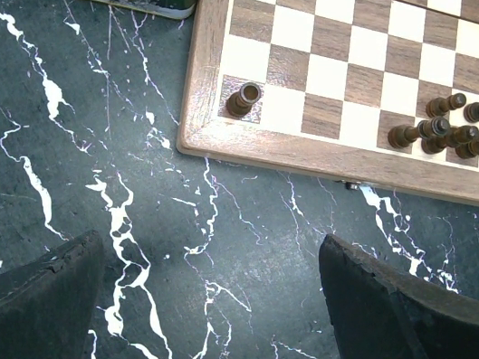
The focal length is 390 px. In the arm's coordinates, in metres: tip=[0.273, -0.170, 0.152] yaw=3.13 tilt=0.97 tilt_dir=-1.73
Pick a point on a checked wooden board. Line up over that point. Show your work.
Checked wooden board: pixel (349, 54)
Spot straight below the gripper: (172, 233)
Gap right in the image ≈ 0.126 m
Gap up in the image ≈ 0.133 m
Image right, in the arm's axes = (cos(yaw), sin(yaw)) = (cos(3.13), sin(3.13)) = (-1.000, 0.012)
Image up, in the arm's axes = (-sin(yaw), cos(yaw)) = (-0.012, -1.000)
Move = gap right × image right + gap up × image up = 0.126 × (-1.000, 0.012) + 0.133 × (-0.012, -1.000) = (-0.128, -0.131) m
Target = tip + move = (0.273, -0.170) + (-0.128, -0.131) = (0.145, -0.301) m
Length of the move = √((-0.128)² + (-0.131)²) = 0.183 m
Already lined up (within 0.02 m)? 0.183 ≥ 0.02, so no
